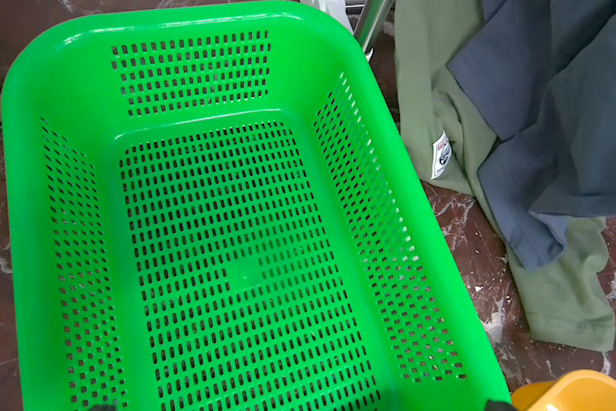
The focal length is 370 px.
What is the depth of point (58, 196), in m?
0.250
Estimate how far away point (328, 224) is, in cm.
35.3
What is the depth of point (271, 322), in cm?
31.3
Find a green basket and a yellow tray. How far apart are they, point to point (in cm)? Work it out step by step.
Green basket: pixel (240, 292), depth ~ 31.6 cm
Yellow tray: pixel (582, 409), depth ~ 31.7 cm
Offset across the image ~ 30.8 cm
Depth offset = 31.7 - 31.6 = 0.1 cm
Distance = sqrt(offset across the image**2 + depth offset**2) = sqrt(30.8**2 + 0.1**2) = 30.8 cm
